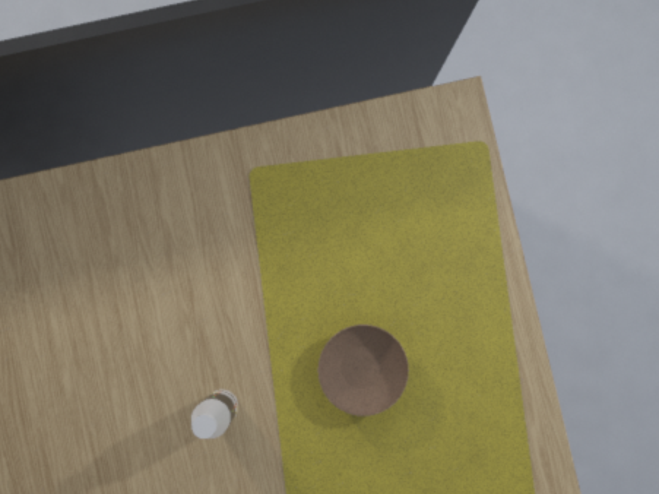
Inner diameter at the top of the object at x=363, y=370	132 millimeters
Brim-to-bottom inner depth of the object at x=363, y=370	32 millimeters
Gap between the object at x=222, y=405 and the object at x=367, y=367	130 millimeters
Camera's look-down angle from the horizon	85 deg
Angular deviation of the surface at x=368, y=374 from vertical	90 deg
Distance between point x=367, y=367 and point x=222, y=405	234 millimeters
